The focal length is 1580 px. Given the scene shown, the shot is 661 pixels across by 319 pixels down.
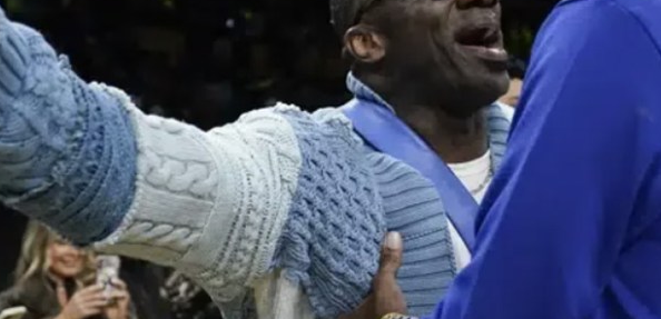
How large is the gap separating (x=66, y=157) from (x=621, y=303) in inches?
24.7

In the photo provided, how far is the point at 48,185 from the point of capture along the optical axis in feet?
5.73

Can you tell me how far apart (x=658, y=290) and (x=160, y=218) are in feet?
2.02

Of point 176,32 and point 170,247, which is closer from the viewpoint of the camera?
point 170,247

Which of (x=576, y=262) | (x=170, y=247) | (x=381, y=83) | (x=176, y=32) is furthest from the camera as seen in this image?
(x=176, y=32)

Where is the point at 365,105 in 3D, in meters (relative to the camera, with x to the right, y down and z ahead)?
(0.06, -0.09, 2.58)

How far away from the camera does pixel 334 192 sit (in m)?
2.20

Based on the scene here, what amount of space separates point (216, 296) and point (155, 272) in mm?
3960

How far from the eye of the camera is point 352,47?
8.90 ft

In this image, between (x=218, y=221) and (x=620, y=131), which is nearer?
(x=620, y=131)

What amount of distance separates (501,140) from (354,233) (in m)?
0.64

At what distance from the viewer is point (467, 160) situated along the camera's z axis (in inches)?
106

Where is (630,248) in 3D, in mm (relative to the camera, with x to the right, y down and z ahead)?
(323, 96, 1687)

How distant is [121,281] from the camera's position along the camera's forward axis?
18.2ft

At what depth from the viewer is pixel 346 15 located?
108 inches

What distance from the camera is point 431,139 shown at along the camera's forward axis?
8.76 feet

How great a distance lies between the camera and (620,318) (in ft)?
5.54

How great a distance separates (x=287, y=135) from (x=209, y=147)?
21 centimetres

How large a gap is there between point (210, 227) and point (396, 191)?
1.31 ft

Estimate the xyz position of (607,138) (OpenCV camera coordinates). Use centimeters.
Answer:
(29, -2, 162)

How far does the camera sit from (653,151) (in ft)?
5.37

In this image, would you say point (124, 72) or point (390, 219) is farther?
point (124, 72)

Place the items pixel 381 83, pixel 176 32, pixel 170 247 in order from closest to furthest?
pixel 170 247 < pixel 381 83 < pixel 176 32
